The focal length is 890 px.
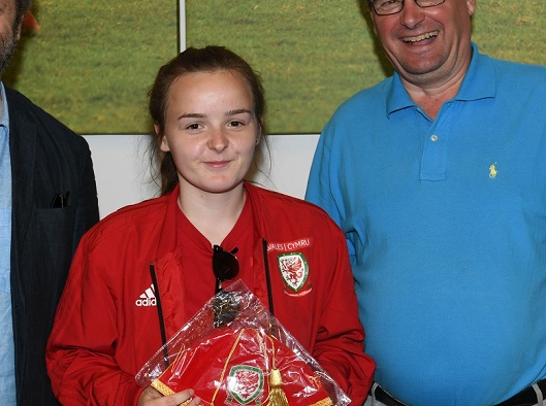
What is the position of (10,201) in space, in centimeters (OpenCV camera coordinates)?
(-65, 0, 218)

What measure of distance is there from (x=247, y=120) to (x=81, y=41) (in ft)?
3.90

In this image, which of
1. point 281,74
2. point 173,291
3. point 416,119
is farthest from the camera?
point 281,74

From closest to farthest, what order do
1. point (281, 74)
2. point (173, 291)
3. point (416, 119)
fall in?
point (173, 291)
point (416, 119)
point (281, 74)

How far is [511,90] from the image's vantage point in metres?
2.37

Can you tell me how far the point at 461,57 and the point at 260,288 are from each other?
86 cm

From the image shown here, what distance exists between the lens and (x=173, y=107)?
208 centimetres

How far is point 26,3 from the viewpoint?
2.34 metres

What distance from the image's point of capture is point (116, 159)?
3122 millimetres

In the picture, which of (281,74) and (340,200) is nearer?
(340,200)

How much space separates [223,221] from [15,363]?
0.61 m

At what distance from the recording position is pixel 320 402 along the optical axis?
1.94 m

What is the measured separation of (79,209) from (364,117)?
2.71ft

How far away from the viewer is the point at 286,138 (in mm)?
3087

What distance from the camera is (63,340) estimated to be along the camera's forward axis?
2.05m

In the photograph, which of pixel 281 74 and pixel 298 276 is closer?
pixel 298 276

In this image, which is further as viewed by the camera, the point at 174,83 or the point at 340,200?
the point at 340,200

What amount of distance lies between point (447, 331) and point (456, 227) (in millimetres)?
262

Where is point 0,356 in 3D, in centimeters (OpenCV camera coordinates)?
(-66, 37, 213)

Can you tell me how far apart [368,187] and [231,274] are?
563mm

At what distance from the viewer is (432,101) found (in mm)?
2442

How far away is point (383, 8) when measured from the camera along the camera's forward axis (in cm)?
238

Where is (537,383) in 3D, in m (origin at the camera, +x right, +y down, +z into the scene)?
(0.68, 0.46, 2.30)
